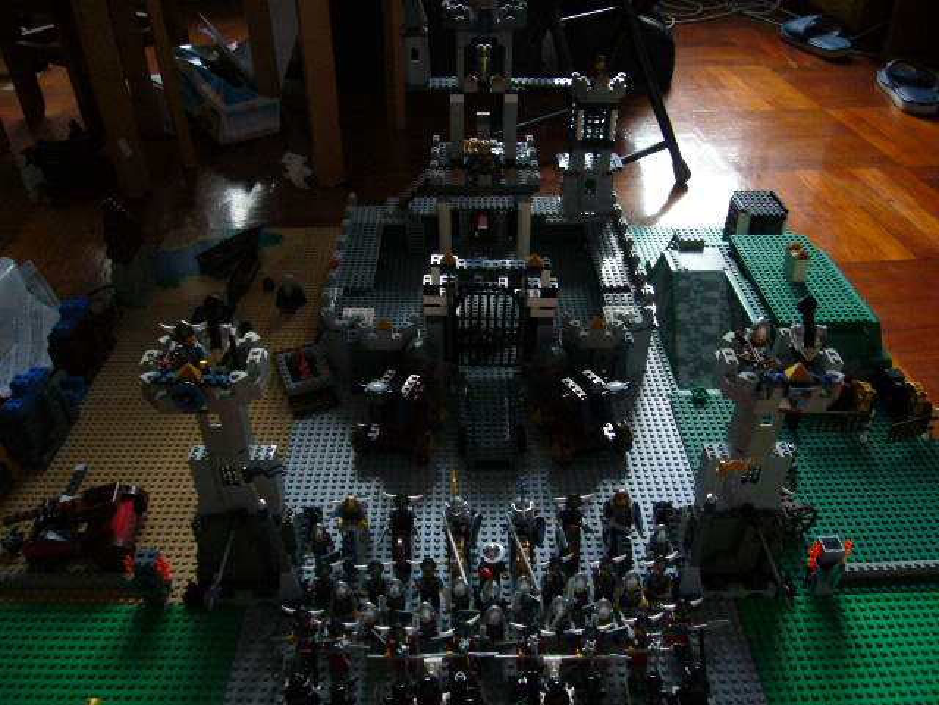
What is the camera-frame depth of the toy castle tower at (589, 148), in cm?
93.4
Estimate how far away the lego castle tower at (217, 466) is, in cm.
56.5
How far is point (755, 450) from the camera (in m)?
0.52
